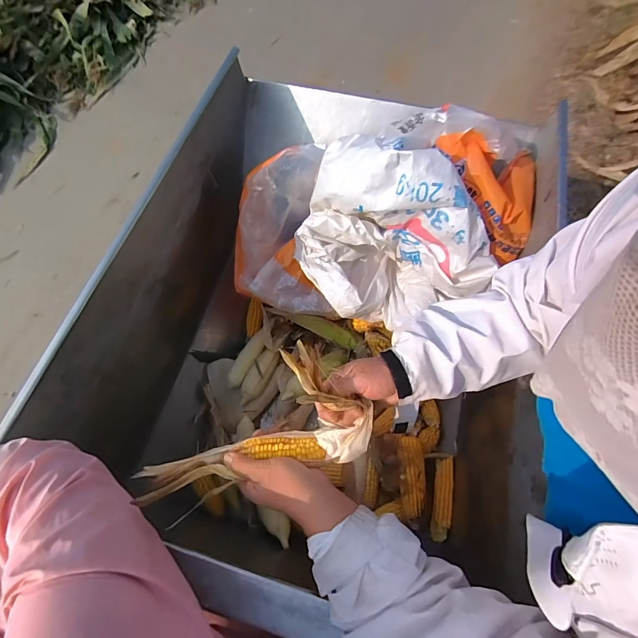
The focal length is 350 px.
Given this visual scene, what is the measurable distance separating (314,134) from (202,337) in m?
0.62

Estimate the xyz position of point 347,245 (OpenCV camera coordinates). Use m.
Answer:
(0.068, -0.173, 0.838)

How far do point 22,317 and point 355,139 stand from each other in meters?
1.83

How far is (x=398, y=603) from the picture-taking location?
1.073 ft

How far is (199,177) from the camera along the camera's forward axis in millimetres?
757

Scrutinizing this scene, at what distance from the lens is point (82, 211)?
192.6 centimetres

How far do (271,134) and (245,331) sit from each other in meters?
0.54

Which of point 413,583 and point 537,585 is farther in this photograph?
point 413,583

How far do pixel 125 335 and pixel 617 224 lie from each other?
0.85 m

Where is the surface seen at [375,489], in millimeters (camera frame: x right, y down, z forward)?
(131, 392, 811)

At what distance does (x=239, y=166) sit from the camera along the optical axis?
91.0 centimetres

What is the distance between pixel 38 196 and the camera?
201.1cm

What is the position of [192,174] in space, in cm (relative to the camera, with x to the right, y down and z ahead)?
(-26.2, -29.9, 73.1)

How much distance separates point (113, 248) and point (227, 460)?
0.40 metres

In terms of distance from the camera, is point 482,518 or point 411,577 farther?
point 482,518

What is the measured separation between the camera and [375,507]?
2.638 feet

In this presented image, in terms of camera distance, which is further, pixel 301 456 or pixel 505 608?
pixel 301 456

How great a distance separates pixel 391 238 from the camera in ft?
2.53

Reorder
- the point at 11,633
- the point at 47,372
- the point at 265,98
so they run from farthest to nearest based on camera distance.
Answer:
the point at 265,98 > the point at 47,372 > the point at 11,633

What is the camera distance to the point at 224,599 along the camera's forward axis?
1.264ft

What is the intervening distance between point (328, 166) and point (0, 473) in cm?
67.2

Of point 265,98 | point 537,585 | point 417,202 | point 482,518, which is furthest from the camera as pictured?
point 265,98

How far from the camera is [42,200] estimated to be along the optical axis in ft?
6.53
